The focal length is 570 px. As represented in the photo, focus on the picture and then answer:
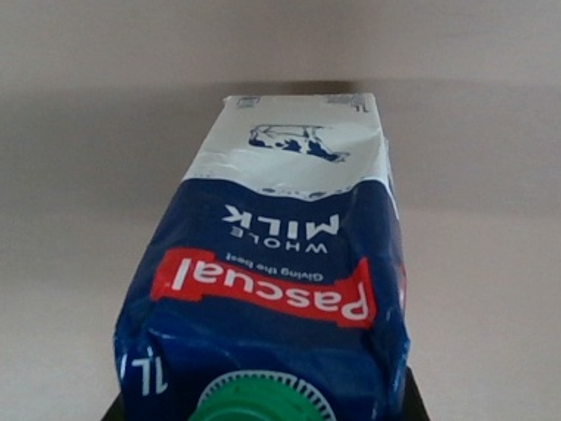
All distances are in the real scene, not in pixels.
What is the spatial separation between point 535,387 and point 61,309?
34.5cm

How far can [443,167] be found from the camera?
12.64 inches

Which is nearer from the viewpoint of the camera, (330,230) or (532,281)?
(330,230)

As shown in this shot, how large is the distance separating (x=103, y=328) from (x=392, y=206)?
30.5 centimetres

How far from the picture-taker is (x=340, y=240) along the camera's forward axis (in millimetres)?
162

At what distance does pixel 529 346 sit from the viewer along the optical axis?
1.255 feet

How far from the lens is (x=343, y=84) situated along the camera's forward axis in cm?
30.3

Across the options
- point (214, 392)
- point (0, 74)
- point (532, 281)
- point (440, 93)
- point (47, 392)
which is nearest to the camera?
point (214, 392)

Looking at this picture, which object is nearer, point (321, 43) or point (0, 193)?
point (321, 43)

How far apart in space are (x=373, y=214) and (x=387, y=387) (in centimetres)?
6.2

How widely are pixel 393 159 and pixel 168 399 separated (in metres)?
0.226

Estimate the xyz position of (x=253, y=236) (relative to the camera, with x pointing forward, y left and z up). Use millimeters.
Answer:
(164, 7, -7)

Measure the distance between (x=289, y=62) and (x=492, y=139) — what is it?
0.119m

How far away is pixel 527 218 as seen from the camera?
0.331 metres

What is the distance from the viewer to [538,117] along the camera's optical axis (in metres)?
0.297

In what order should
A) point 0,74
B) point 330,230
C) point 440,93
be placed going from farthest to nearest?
point 0,74, point 440,93, point 330,230

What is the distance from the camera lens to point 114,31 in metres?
0.305

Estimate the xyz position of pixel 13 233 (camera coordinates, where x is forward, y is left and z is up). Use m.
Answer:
(0.390, 0.178, -0.015)

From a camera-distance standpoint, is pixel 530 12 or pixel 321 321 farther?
pixel 530 12

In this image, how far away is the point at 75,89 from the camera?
0.327 meters

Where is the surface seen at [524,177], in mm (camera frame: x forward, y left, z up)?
(317, -140, 19)

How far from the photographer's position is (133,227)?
373mm
